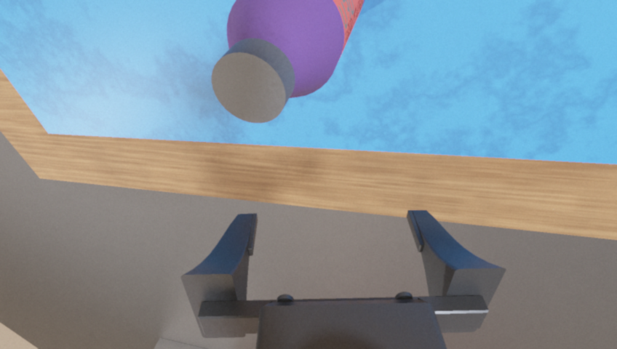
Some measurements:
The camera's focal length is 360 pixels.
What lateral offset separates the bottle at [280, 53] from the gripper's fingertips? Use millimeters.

20 left

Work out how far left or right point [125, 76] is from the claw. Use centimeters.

17.5 left

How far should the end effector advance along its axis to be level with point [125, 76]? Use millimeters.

212

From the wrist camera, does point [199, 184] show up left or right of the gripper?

left

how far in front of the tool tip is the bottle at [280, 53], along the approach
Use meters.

0.028

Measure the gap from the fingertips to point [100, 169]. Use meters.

0.396

